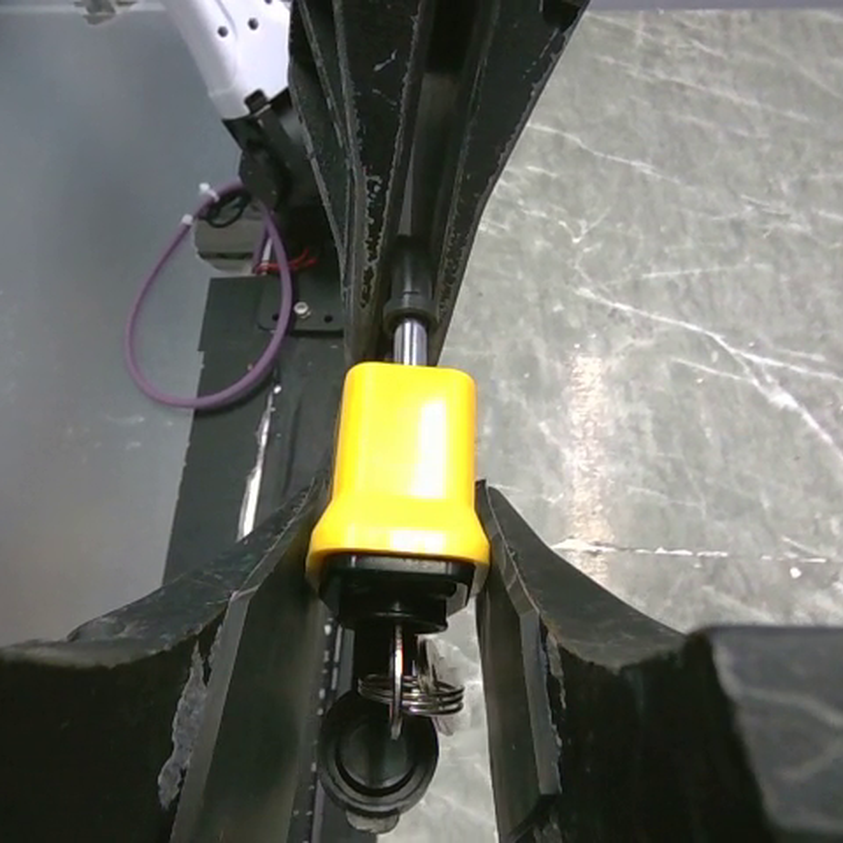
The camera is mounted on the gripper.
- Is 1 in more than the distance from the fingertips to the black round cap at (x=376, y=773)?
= no
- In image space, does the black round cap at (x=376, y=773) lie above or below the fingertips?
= below
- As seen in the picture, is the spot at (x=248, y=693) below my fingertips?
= yes
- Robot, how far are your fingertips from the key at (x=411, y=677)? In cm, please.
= 4.5
